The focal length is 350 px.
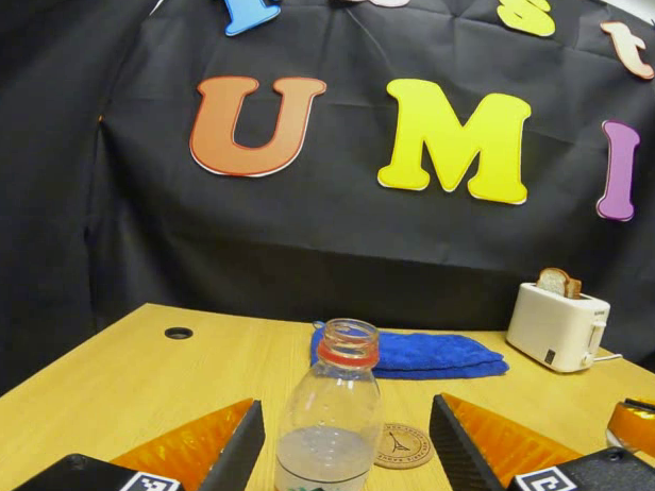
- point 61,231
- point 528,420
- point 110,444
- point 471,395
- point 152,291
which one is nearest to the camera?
point 110,444

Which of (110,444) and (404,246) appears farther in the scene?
(404,246)

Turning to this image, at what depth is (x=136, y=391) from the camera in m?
0.321

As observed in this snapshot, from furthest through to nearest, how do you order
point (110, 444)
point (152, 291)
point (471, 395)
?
point (152, 291), point (471, 395), point (110, 444)

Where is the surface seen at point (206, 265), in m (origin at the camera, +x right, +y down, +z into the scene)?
(-0.249, 0.043, 0.668)

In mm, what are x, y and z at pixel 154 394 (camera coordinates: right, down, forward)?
(-205, 192, 323)

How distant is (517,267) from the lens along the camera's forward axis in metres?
0.652

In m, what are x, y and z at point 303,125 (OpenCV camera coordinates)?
(-0.051, -0.276, 0.653)

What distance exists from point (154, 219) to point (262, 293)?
295 millimetres

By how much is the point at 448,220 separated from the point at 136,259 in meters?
0.672

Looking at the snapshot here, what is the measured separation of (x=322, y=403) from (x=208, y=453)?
0.213 ft

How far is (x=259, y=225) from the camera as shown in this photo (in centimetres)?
65.2

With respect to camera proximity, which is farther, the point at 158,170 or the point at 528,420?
the point at 158,170

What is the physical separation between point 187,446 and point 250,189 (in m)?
0.606

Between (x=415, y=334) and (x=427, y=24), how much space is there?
79.2 cm

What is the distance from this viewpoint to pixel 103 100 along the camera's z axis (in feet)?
1.975

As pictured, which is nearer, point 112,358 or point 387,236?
point 112,358

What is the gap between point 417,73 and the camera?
63.2cm

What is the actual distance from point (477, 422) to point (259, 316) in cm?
61.1

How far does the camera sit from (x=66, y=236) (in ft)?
1.861

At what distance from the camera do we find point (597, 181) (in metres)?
0.620

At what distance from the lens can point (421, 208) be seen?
2.114 feet

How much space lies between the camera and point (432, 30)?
62.6 centimetres
